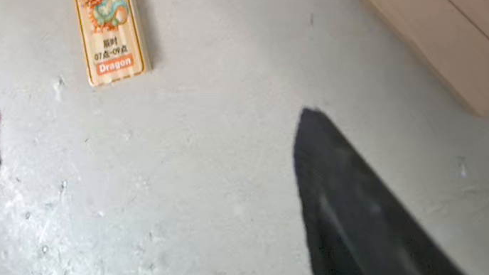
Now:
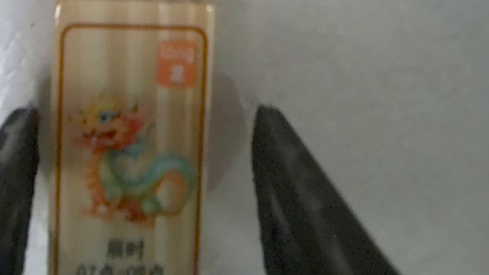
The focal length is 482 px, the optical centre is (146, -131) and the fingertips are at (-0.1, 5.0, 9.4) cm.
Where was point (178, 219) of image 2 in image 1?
[126, 24]
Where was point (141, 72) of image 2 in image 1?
out of view
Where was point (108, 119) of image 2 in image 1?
out of view
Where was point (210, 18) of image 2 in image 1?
out of view
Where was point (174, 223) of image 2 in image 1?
[125, 26]
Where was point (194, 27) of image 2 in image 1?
out of view
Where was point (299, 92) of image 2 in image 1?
out of view
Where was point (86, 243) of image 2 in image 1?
[95, 44]
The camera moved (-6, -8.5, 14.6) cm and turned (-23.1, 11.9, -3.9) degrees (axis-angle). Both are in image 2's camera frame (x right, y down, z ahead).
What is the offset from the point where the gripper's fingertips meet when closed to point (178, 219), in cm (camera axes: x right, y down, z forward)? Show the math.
Match in image 1: (126, 24)
Lens distortion: small
Corrected for the turn = (126, 24) rotated by (23.1, -11.9, 3.9) degrees = (21, -180)
Shift in y = -180 - 219 = -399 px
Pixels from centre = -180 - (-131) = -49 px
Depth = (focal length * move down - pixels from centre * move ahead) / shift = (482 * (-8.5) - (-49) * 14.6) / (-399) = (-4097 - (-715.4)) / (-399) = -3381.6 / (-399) = 8.5 cm
Right of the camera ≈ 0.6 cm
Down from the camera ≈ 5.8 cm
From the fingertips = (right, down, depth) - fingertips = (0.6, 5.8, 8.5) - (-0.1, 5.0, 9.4) = (0.7, 0.8, -0.9) cm
If I closed now, would that point be between the fingertips? yes
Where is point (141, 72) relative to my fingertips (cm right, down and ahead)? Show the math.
Match in image 1: out of view, so can't triangulate
Depth ≈ 8.4 cm
Right of the camera ≈ -0.1 cm
Down from the camera ≈ 3.3 cm
From the fingertips = (right, down, depth) - fingertips = (-0.1, 3.3, 8.4) - (-0.1, 5.0, 9.4) = (0.0, -1.7, -1.0) cm
If I closed now, would that point be between the fingertips? no
